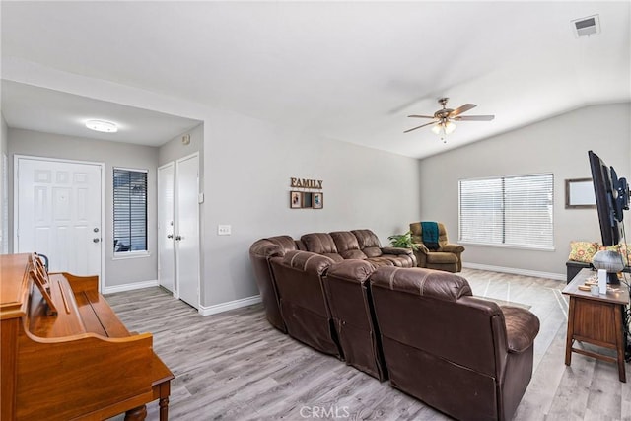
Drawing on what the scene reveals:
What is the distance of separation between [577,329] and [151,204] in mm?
5919

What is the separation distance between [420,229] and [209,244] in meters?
4.49

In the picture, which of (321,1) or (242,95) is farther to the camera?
(242,95)

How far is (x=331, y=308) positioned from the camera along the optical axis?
2.46 meters

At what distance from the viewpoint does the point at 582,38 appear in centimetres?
313

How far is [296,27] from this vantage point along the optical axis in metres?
2.48

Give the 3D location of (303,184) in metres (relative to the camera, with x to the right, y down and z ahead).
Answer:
(-0.20, -0.42, 4.88)

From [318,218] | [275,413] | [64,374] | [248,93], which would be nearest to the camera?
[64,374]

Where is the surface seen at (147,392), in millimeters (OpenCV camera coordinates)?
(-697, 756, 1221)

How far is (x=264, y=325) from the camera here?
11.3 ft

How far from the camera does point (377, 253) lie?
529 cm

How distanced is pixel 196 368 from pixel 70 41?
9.57 feet

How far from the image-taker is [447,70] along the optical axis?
342cm

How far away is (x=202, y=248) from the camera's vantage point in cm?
381

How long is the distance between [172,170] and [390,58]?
3626 millimetres

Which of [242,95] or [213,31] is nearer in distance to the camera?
[213,31]

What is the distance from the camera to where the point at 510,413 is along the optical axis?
1757 mm

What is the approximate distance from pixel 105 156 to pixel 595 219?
8.35 metres

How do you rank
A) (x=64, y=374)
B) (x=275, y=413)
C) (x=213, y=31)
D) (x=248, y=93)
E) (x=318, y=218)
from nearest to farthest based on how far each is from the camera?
(x=64, y=374), (x=275, y=413), (x=213, y=31), (x=248, y=93), (x=318, y=218)

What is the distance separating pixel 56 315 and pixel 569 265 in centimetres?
626

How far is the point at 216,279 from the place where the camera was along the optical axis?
3875 mm

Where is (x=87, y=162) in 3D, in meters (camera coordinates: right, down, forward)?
(-3.48, -0.74, 4.49)

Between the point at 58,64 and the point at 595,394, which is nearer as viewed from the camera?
the point at 595,394
